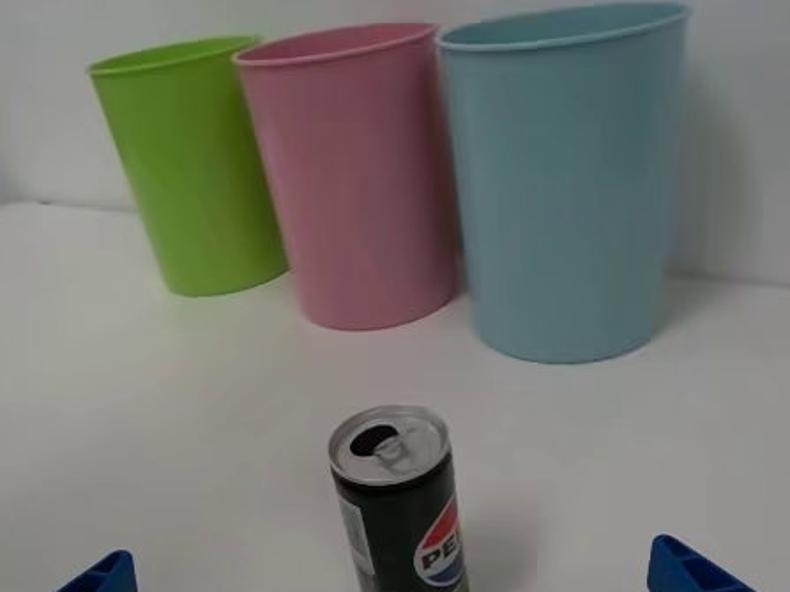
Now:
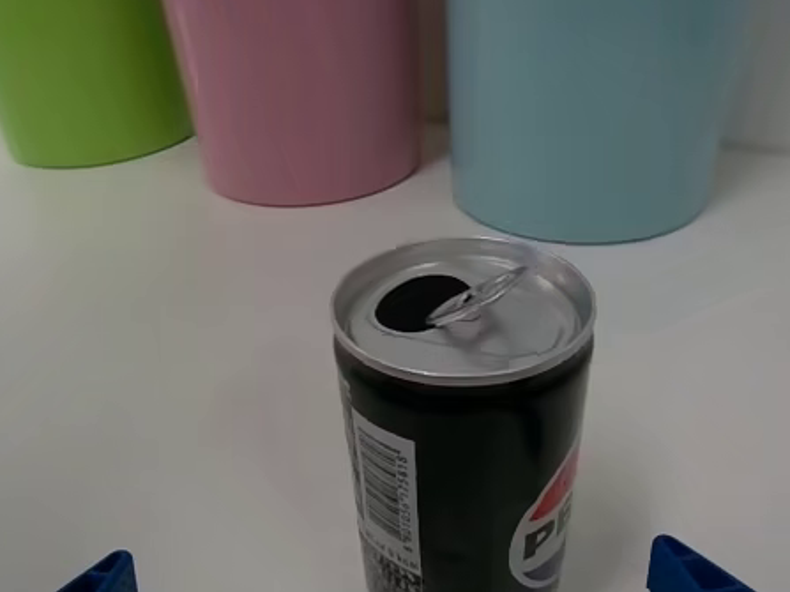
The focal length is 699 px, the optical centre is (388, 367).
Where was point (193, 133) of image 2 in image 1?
[289, 269]
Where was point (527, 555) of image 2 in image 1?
[425, 567]
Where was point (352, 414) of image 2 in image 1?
[339, 496]
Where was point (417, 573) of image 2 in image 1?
[373, 573]
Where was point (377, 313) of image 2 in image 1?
[350, 447]
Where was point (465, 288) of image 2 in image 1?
[395, 434]
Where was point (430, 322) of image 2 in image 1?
[374, 452]
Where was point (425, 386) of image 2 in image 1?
[362, 484]
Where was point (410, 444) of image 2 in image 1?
[360, 509]
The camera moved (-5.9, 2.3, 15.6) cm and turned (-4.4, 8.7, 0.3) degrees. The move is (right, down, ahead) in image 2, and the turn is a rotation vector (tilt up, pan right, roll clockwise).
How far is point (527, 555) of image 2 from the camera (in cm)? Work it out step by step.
In image 1: (425, 567)
Lens distortion: small
Without the rotation = (425, 567) rotated by (4.4, -8.7, -0.3) degrees = (320, 511)
Parallax in x = 320 − 527 = -207 px
Pixels from centre = 320 − 388 = -68 px
Depth = (focal length × move right − pixels from centre × move ahead) / parallax = (699 × (-5.9) − (-68) × 15.6) / (-207) = (-4124.1 − (-1060.8)) / (-207) = -3063.3 / (-207) = 14.8 cm
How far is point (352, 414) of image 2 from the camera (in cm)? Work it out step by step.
In image 1: (339, 496)
Lens distortion: small
Without the rotation = (339, 496) rotated by (4.4, -8.7, -0.3) degrees = (232, 444)
Parallax in x = 232 − 352 = -120 px
Pixels from centre = 232 − 388 = -156 px
Depth = (focal length × move right − pixels from centre × move ahead) / parallax = (699 × (-5.9) − (-156) × 15.6) / (-120) = (-4124.1 − (-2433.6)) / (-120) = -1690.5 / (-120) = 14.1 cm
